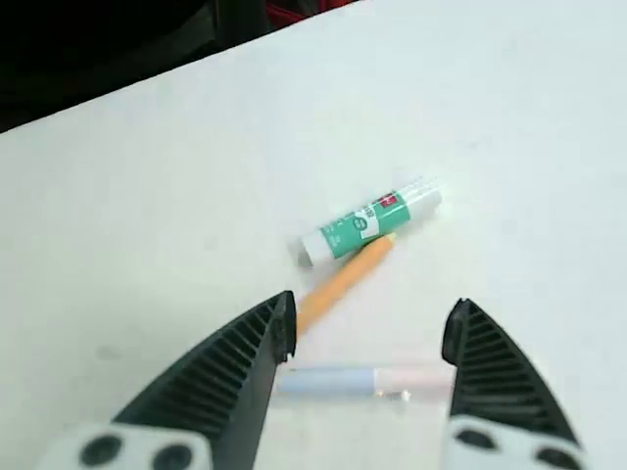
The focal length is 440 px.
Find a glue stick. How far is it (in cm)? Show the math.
Position in the image: (347, 234)
Opposite edges: (365, 206), (379, 236)
Size in the image = √((379 − 365)² + (236 − 206)²) = 33 px
Physical size ≈ 2.0 cm
Distance = focal length × physical size / size in the image = 440 × 2.0 / 33 = 26.7 cm
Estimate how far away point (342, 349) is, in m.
0.247
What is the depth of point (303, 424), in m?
0.232
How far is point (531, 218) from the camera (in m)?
0.268
